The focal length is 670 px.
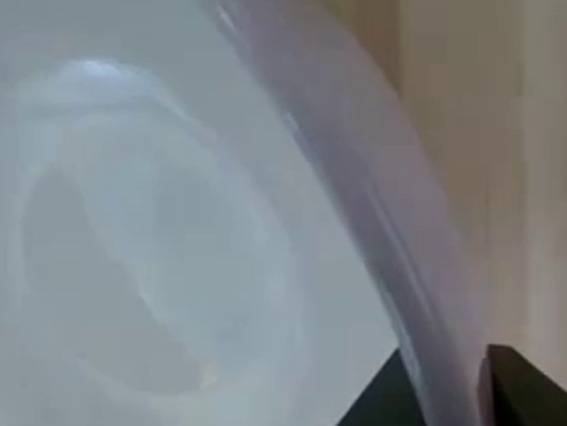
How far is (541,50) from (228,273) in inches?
4.24

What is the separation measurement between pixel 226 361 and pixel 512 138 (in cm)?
10.5

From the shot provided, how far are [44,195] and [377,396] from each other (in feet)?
0.463

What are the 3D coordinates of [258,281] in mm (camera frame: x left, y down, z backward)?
(6, 19, -184)

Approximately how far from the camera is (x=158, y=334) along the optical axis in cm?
19.5

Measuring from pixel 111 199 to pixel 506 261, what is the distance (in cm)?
11.6

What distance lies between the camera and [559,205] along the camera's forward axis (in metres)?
0.189

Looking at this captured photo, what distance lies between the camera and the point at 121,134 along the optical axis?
0.187 meters

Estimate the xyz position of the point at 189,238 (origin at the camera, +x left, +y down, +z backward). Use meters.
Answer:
(0.025, 0.007, -0.188)

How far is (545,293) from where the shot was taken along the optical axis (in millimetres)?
195

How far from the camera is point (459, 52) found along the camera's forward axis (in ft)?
0.617

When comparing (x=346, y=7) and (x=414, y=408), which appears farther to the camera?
(x=346, y=7)

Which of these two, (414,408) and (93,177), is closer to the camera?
(414,408)

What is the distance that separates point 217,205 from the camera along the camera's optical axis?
184 millimetres

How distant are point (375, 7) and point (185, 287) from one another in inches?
3.77

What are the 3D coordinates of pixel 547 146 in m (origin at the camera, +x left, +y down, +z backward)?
(-0.077, -0.020, -0.187)

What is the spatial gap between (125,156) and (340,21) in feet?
0.234

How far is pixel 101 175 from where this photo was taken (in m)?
0.191

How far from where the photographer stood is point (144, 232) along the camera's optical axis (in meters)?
0.191

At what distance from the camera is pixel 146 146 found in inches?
7.31

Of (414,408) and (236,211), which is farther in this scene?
(236,211)
